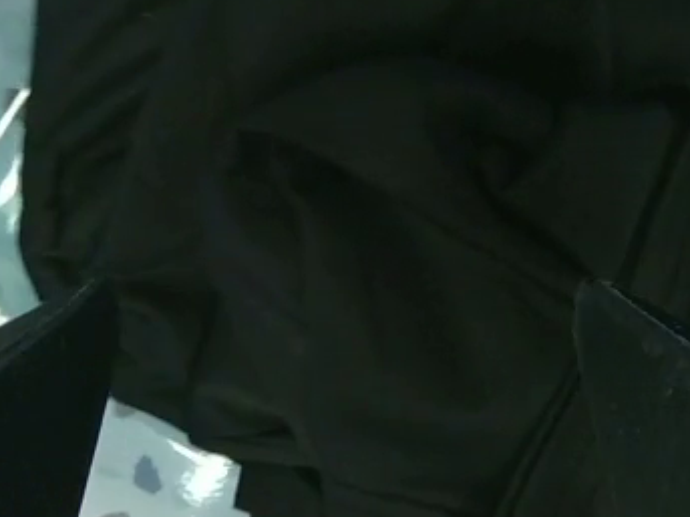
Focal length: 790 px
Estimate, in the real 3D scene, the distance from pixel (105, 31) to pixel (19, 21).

about 3 cm

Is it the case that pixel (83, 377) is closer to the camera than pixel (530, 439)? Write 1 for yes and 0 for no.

1

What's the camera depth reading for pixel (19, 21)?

about 21 cm

